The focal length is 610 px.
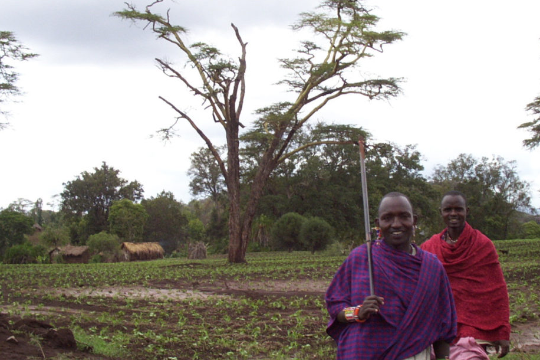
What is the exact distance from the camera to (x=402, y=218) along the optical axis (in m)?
3.07

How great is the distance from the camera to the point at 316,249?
118ft

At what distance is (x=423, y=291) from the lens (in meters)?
2.97

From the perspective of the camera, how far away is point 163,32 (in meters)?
24.9

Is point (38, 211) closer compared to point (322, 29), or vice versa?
point (322, 29)

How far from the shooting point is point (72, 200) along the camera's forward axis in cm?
5013

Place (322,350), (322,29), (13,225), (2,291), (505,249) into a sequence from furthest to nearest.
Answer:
(13,225)
(505,249)
(322,29)
(2,291)
(322,350)

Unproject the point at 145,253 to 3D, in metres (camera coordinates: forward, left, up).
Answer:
(38.67, 8.03, -4.75)

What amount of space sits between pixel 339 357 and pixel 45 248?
35.7 meters

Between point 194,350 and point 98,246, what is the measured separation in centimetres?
3071

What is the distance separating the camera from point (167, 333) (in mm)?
8052

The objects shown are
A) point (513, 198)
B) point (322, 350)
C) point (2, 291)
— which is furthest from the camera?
point (513, 198)

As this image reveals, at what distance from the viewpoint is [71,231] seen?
44837mm

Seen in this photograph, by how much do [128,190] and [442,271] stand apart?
50.5 m

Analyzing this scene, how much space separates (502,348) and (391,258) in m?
1.50

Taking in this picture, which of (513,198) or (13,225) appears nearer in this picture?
(13,225)

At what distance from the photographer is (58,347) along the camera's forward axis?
6304 mm

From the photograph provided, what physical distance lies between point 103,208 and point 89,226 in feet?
9.17

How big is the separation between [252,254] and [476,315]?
31.4 meters

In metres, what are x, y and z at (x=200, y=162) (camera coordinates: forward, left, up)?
(57.92, 6.65, 1.66)

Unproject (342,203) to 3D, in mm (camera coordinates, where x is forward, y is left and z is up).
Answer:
(42152, -4930, -1611)

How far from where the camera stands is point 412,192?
44884 millimetres

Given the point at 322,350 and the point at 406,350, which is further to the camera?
the point at 322,350
